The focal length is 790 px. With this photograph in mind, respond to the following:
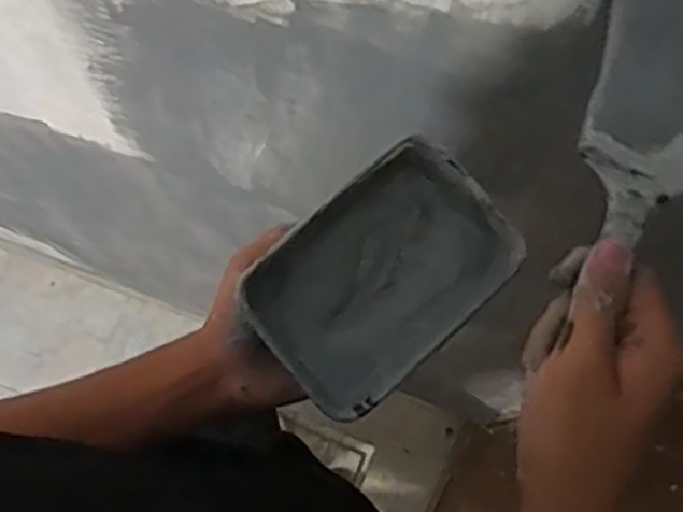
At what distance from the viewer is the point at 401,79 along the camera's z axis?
0.570 metres

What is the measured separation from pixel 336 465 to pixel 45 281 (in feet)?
4.865

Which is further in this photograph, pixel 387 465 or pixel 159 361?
pixel 387 465

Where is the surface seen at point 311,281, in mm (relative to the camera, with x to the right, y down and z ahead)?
(-21, 17, 538)

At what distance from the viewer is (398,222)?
0.548 meters

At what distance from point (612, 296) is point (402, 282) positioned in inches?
7.60

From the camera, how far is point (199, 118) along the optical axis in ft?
2.551

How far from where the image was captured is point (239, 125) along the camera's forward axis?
77.8cm

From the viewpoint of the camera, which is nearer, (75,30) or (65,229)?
(75,30)

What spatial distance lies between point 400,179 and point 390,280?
7.0cm

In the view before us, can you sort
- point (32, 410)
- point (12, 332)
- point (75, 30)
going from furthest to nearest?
point (12, 332) → point (75, 30) → point (32, 410)

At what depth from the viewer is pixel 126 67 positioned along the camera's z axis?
0.718 m

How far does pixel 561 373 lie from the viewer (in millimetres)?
366

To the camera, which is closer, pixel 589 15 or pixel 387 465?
pixel 589 15

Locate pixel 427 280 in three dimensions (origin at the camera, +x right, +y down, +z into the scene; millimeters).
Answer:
(59, 16, 543)

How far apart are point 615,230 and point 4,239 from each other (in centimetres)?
220.9

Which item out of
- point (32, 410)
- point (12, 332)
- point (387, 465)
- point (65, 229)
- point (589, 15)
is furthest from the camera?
point (12, 332)

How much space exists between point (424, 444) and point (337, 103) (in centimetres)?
177.9

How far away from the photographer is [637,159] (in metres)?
0.379

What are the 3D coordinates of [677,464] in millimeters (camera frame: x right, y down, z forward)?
(361, 224, 871)

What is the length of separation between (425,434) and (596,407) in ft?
6.503

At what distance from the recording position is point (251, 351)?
0.521 metres

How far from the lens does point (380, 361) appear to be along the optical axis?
1.734ft
